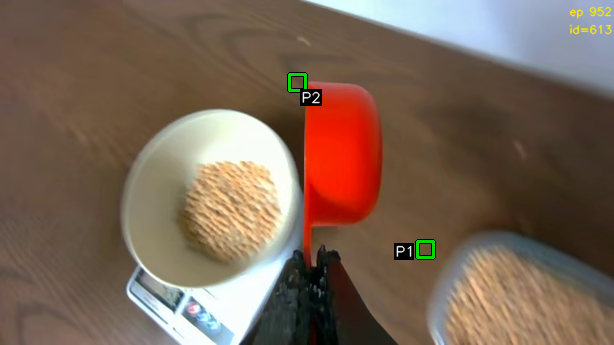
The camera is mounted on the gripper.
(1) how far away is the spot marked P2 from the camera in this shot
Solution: 0.421 m.
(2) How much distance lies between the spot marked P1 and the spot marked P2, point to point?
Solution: 0.262 m.
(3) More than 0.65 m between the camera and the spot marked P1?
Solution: No.
